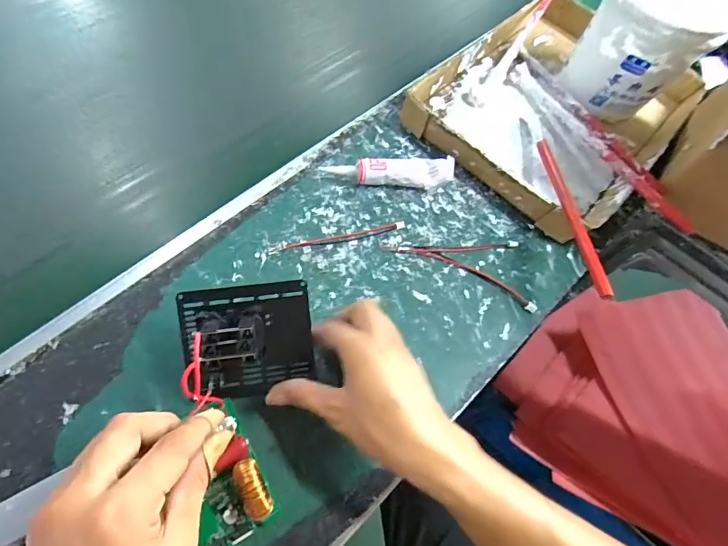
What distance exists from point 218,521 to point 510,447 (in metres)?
0.660

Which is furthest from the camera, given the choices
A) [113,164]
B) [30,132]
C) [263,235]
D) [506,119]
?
[113,164]

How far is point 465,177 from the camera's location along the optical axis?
0.477m

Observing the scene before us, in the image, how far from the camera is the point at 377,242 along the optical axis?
41.7 centimetres

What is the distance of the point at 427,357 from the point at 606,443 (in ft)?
2.002

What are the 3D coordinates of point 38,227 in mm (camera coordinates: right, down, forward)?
(-771, -109, 924)

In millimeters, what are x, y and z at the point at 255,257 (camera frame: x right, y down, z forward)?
(-104, -14, 390)

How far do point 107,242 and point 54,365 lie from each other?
847 mm

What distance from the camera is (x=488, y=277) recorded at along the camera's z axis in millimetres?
421

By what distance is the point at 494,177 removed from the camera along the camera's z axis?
1.512 feet

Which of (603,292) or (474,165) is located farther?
(474,165)

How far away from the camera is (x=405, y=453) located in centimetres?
26.3

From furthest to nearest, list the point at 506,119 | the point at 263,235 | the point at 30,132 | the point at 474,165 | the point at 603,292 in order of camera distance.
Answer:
1. the point at 30,132
2. the point at 506,119
3. the point at 474,165
4. the point at 263,235
5. the point at 603,292

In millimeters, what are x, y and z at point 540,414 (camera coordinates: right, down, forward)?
(332, 270, 849)

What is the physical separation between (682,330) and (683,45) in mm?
627

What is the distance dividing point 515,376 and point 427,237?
1.844 ft

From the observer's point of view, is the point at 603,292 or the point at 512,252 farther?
the point at 512,252

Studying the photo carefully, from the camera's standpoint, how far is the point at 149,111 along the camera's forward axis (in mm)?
1001

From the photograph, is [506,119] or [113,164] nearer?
[506,119]

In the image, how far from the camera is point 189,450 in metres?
0.220

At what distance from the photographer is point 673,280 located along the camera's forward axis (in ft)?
1.751

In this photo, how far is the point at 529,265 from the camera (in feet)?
1.432

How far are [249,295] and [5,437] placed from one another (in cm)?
21.2
